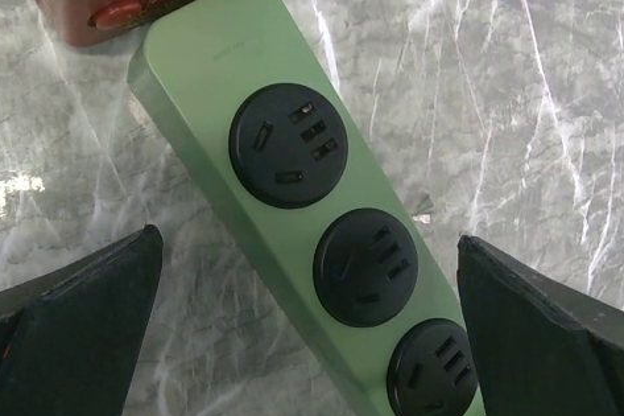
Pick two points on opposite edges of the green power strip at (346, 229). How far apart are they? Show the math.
Physical size ≈ 5.0 cm
Endpoints: (266, 283), (396, 196)
Size in pixels = sqrt((396 - 266)^2 + (283 - 196)^2) = 156 px
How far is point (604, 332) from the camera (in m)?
0.08
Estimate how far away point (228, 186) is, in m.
0.14
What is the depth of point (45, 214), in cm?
14.8
